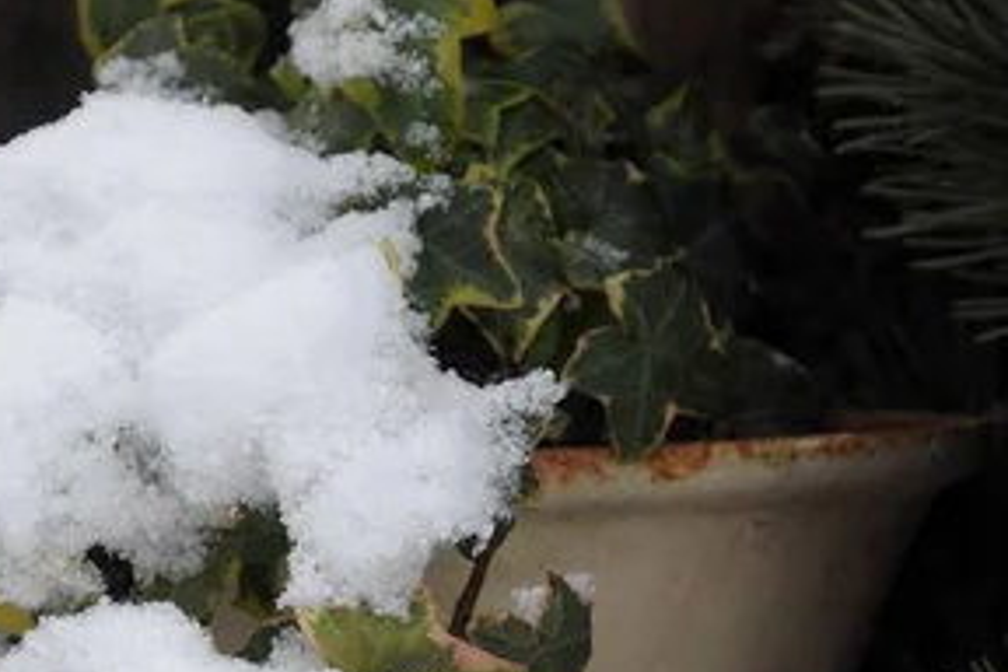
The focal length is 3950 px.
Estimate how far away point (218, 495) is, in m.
0.976
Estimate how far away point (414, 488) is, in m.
0.960
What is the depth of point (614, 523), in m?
1.025
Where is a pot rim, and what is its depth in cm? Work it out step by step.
Position in the image: (771, 463)
Edges: (533, 481), (985, 446)
Size in the image = sqrt((985 - 533)^2 + (481 - 446)^2) = 453 px
Physical size: about 11.7 cm
Distance from the camera = focal length * physical size / size in the image = 3950 * 11.7 / 453 = 102.0 cm
